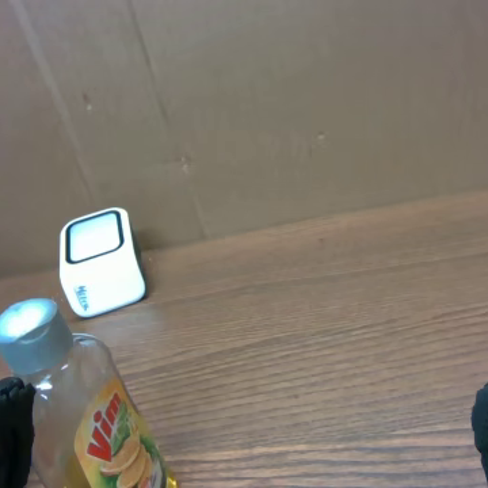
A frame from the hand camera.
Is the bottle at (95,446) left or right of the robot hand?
left
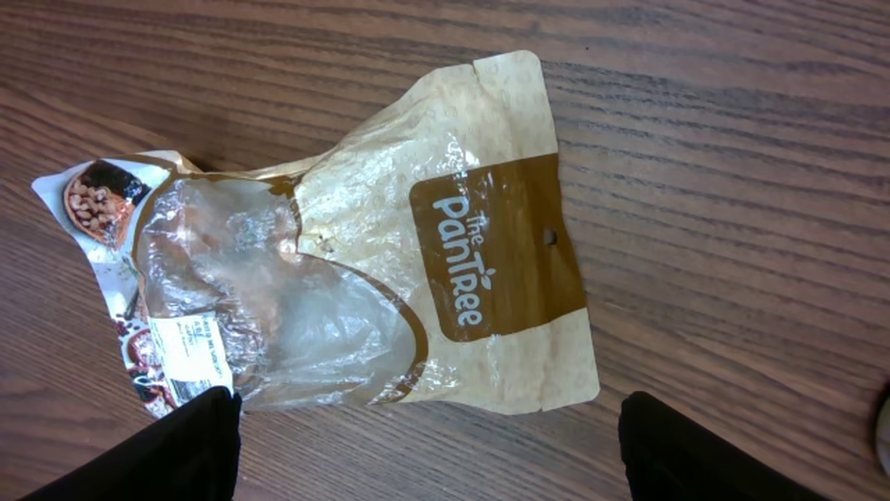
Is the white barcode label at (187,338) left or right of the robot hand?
left
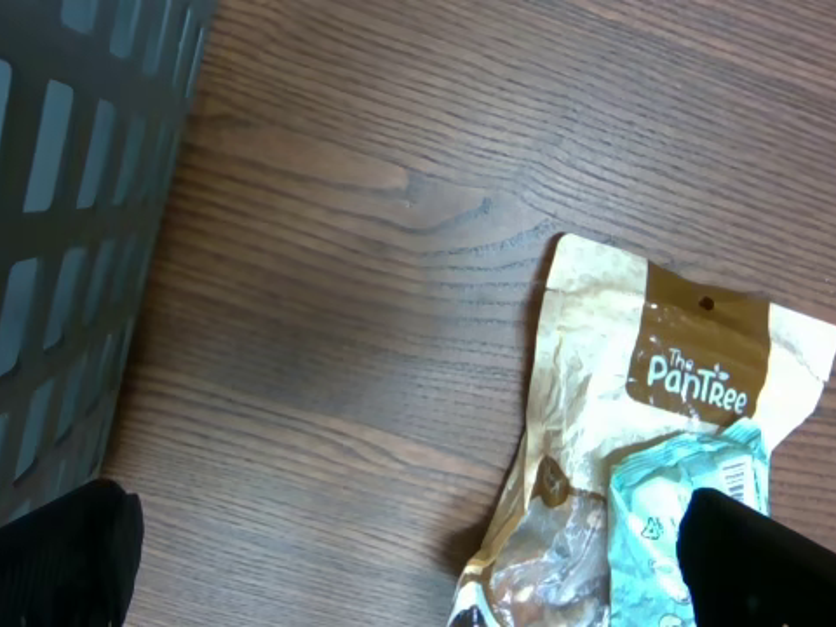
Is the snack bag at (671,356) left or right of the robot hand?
right
